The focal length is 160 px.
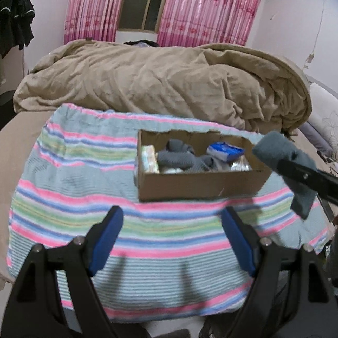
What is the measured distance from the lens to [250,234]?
8.0 cm

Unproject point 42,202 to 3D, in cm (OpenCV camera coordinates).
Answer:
(-21.5, 5.7, 20.3)

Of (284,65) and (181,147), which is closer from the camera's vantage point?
(181,147)

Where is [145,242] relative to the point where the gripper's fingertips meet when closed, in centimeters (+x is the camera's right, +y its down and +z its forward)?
(-3.5, 7.0, 7.6)

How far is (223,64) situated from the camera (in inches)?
19.61

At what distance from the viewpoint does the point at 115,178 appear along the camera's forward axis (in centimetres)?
28.2

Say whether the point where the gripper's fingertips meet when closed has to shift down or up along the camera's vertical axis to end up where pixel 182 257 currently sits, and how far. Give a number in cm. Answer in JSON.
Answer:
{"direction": "down", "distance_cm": 9.1}

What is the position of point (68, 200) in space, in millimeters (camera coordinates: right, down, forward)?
(-175, 54, 234)

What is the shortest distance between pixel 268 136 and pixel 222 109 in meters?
0.324

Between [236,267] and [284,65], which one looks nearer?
[236,267]

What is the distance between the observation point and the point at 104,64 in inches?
17.46

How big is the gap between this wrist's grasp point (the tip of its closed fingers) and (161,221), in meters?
0.119

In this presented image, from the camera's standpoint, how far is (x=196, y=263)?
0.198m

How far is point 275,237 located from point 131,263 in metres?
0.270

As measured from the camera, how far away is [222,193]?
0.281 m

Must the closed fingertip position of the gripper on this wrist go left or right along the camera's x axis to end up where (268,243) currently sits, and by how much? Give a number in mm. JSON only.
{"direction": "right", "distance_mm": 54}

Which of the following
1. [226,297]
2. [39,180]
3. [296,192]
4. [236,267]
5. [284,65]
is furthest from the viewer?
[284,65]

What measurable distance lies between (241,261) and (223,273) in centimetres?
16.1

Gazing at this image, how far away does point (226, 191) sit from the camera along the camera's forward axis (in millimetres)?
277

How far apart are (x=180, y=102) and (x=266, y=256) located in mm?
459

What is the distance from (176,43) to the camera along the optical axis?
78.84 inches

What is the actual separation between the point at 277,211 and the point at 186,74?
0.456 metres

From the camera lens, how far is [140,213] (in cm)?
23.8

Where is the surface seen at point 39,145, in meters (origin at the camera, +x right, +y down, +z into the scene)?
(-0.289, -0.052, 0.267)

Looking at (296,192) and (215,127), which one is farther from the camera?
(215,127)

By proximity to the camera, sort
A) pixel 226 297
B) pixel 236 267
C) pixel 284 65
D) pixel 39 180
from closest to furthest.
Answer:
pixel 226 297 < pixel 236 267 < pixel 39 180 < pixel 284 65

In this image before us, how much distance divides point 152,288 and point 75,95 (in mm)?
536
